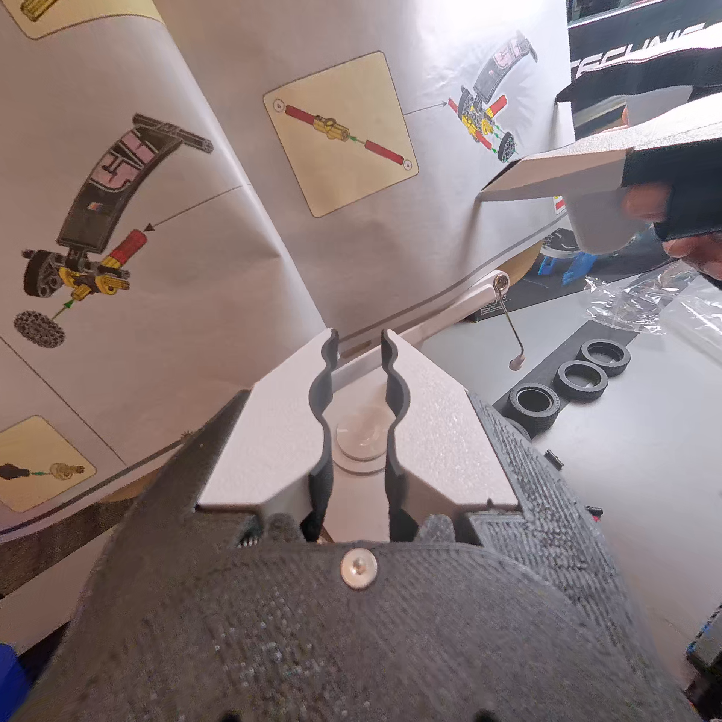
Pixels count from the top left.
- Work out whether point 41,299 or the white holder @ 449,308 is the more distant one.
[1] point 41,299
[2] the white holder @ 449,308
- [2] the white holder @ 449,308
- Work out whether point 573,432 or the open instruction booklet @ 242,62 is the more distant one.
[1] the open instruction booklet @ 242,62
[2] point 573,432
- [2] point 573,432
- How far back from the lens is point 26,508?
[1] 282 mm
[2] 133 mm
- [2] 133 mm
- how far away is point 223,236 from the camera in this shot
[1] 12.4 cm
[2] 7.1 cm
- [1] 12.4 cm
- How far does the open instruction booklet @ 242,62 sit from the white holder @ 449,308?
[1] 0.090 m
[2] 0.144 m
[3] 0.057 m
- [2] 0.144 m
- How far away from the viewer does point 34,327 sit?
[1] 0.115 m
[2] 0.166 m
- [1] 0.115 m
